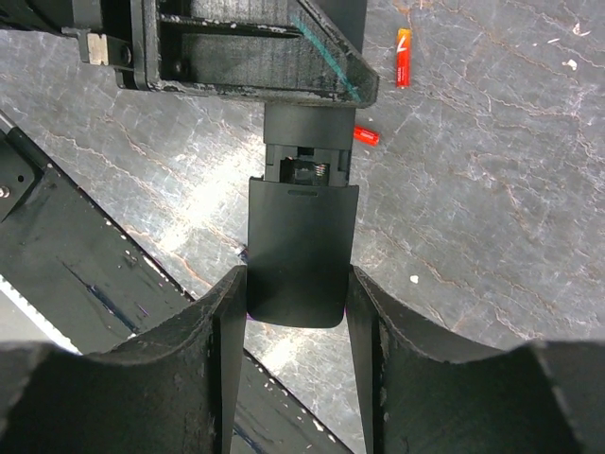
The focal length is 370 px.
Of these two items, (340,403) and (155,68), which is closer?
(155,68)

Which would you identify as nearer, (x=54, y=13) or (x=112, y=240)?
(x=54, y=13)

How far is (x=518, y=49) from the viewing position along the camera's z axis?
0.282 m

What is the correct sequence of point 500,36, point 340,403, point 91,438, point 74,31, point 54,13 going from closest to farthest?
point 91,438 < point 74,31 < point 54,13 < point 500,36 < point 340,403

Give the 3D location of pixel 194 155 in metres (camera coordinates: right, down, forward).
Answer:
(-0.092, -0.062, 0.319)

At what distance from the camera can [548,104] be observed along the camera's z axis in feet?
0.929

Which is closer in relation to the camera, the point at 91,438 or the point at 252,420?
the point at 91,438

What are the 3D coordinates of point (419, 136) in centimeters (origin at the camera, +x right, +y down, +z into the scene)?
(9.5, -7.3, 29.7)

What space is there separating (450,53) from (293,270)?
247 millimetres

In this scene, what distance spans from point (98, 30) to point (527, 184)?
302mm

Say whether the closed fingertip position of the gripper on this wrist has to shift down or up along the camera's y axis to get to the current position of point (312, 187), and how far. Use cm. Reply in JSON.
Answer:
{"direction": "up", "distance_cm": 3.2}

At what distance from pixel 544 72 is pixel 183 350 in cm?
33.0

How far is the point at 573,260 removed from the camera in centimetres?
29.3

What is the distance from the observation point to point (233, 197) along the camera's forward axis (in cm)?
31.9

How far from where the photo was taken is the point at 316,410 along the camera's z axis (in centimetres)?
33.0

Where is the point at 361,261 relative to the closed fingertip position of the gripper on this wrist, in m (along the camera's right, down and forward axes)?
(0.053, 0.010, 0.163)

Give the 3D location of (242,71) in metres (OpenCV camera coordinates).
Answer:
(-0.022, -0.059, 0.138)

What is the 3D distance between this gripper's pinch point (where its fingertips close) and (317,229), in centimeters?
2.8

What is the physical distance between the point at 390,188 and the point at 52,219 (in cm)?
30.6

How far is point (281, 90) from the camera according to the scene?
13.7 cm

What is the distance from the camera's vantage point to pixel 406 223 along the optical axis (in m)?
0.305

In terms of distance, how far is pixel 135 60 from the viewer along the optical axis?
5.03 inches

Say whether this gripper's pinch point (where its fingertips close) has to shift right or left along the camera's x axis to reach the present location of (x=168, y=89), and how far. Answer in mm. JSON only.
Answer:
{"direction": "left", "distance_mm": 45}

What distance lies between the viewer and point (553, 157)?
0.287 metres

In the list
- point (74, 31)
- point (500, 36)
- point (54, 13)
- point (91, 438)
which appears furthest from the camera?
point (500, 36)

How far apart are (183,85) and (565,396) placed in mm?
136

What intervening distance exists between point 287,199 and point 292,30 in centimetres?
6.1
